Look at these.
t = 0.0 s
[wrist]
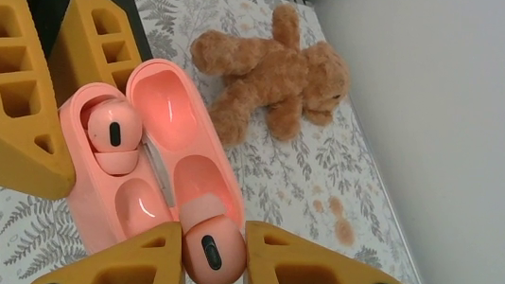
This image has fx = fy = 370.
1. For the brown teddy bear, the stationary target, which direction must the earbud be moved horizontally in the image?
right
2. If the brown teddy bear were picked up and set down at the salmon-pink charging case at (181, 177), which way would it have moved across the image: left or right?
left
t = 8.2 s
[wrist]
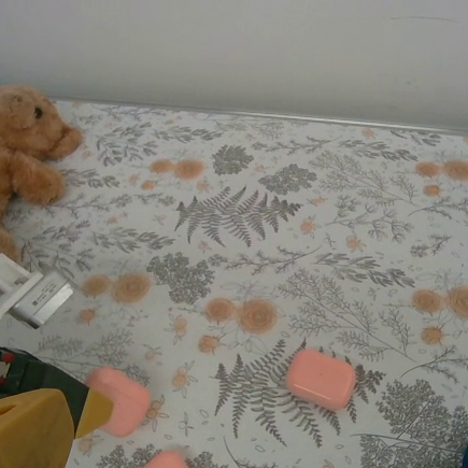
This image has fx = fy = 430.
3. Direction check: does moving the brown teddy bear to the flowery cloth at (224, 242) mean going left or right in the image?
right
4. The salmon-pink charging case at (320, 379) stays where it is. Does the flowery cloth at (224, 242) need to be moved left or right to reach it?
right
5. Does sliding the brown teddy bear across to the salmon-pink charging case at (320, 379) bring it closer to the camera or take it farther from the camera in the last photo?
closer
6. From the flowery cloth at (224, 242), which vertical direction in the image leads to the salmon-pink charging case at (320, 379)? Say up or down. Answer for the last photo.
down
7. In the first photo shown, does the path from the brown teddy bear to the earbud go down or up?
down
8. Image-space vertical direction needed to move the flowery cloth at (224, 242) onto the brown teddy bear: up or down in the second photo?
up
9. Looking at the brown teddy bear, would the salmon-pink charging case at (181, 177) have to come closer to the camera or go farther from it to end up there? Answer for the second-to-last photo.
farther
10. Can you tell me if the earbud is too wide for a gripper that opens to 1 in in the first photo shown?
no
